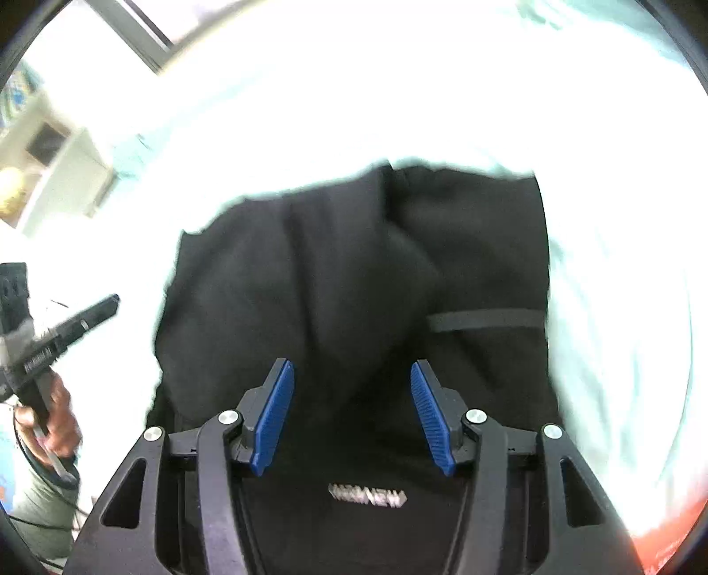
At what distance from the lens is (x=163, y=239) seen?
0.439m

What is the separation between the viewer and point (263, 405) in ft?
0.275

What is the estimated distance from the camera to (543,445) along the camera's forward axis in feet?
0.193

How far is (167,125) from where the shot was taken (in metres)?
0.719

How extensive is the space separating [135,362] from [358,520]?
0.456m

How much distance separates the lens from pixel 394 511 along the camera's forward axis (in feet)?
0.579

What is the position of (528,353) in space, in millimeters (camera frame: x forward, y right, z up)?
(187, 142, -45)

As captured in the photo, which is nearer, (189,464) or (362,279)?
(189,464)

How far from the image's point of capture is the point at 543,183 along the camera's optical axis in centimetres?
23.8

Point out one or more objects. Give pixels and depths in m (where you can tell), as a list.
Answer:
- dark band (486, 320)
- white printed logo (367, 495): 0.190 m
- black garment (354, 265): 0.190 m

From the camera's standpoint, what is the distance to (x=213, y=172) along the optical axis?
457mm

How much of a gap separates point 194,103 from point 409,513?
1.155m

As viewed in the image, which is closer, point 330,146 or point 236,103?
point 330,146

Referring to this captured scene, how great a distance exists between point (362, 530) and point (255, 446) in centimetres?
19.1

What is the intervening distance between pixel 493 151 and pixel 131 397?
684 millimetres

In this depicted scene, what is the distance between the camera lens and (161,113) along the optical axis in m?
0.668

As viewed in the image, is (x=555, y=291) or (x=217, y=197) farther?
(x=217, y=197)

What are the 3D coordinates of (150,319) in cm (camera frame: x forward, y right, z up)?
(37.2, -35.1, -3.6)
